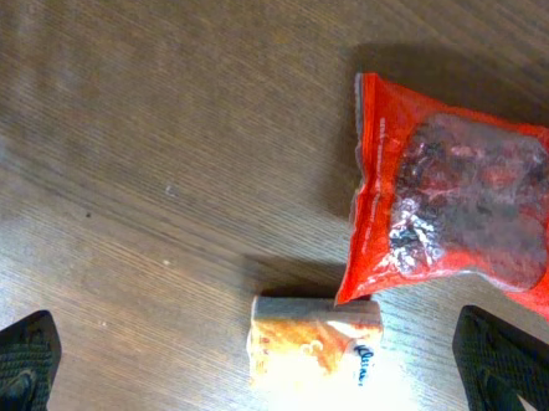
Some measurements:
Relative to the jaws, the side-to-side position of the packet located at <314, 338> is 31 millimetres right.
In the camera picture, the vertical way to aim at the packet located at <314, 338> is down.
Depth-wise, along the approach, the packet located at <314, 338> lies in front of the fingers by 91 millimetres.
